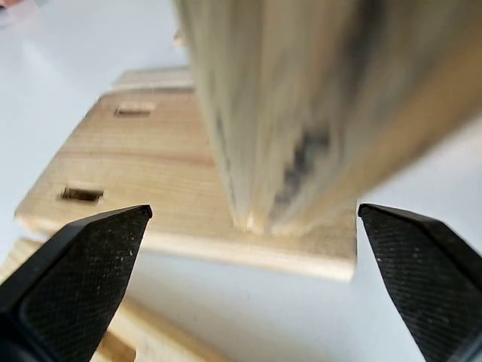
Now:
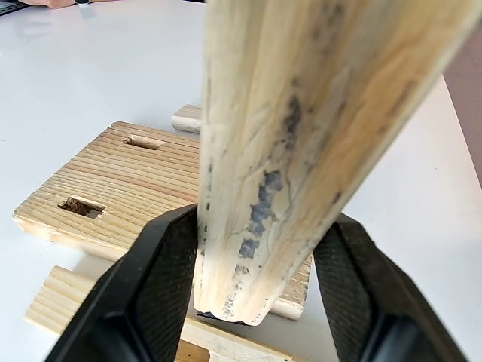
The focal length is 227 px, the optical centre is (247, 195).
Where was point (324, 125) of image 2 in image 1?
moved
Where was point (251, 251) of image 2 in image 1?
moved
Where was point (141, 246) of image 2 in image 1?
on the gripper
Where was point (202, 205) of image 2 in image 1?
moved
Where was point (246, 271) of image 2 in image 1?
moved
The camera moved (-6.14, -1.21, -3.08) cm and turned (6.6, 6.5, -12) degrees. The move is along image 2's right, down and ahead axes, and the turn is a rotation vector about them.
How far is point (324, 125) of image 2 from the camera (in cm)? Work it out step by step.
Same point in image 1: it moved, so can't triangulate
Estimated depth ≈ 5.3 cm
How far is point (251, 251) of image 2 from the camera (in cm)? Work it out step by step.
Same point in image 1: it moved, so can't triangulate
Estimated depth ≈ 8.2 cm
